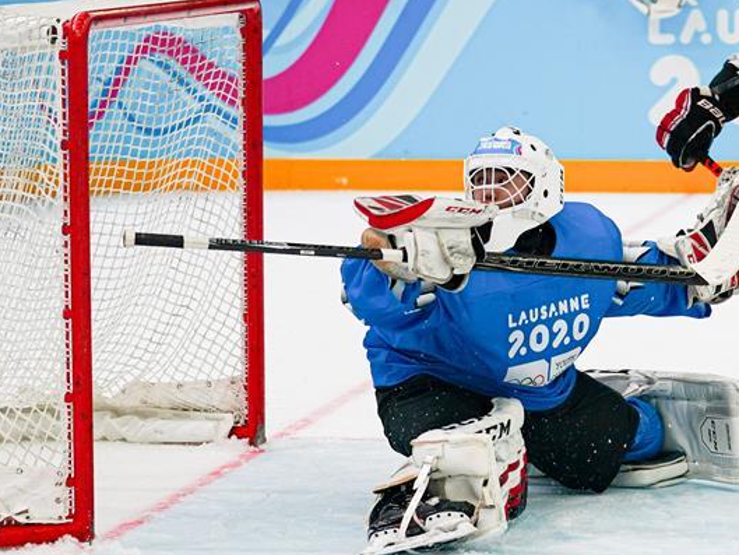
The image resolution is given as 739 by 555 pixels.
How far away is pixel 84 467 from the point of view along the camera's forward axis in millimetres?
7014

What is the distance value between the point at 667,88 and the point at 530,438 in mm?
9329

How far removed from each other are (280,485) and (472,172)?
3.97 feet

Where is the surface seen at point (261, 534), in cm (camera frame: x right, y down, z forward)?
(-19, 47, 722)

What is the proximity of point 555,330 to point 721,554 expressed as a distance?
1.99ft

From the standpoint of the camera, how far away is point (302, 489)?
311 inches

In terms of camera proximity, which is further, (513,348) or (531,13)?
(531,13)

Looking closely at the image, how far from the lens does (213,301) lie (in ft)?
29.4

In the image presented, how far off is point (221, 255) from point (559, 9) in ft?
26.5

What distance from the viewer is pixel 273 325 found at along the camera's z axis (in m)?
11.7

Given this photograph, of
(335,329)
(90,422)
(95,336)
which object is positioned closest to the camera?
(90,422)

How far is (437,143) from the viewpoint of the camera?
1718 centimetres

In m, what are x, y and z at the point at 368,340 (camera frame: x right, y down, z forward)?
(0.00, 0.12, 7.57)

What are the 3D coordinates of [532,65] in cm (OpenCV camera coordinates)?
(70, -91, 1702)

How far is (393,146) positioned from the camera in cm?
1726

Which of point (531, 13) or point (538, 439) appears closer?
point (538, 439)

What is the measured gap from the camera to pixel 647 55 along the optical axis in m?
16.9

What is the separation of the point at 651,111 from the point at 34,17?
995 cm

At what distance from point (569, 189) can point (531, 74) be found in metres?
0.58

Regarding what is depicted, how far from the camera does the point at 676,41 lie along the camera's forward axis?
1675 centimetres

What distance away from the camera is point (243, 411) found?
8.74 m

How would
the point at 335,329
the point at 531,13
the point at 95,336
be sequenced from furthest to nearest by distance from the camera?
the point at 531,13, the point at 335,329, the point at 95,336
